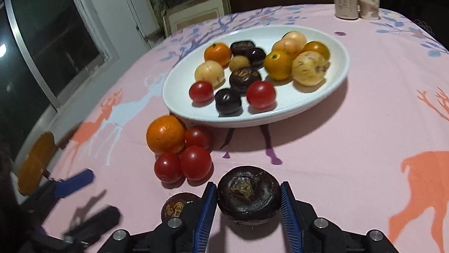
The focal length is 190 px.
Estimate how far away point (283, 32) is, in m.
0.302
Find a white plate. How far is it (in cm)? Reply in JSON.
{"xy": [179, 83], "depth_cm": 26.7}
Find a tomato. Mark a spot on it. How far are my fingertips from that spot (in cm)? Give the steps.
Where the fingertips would meet: at (250, 191), depth ≈ 12.9 cm
Tomato: at (195, 160), depth ≈ 16.2 cm
Forward = object depth - fingertip depth = 16.2 - 12.9 = 3.3 cm
Right of the fingertips ≈ -4.8 cm
Down from the fingertips ≈ -1.8 cm
Straight-line distance = √(forward² + right² + down²) = √(3.3² + (-4.8)² + (-1.8)²) = 6.1 cm
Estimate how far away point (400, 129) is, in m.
0.150
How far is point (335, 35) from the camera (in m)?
0.315
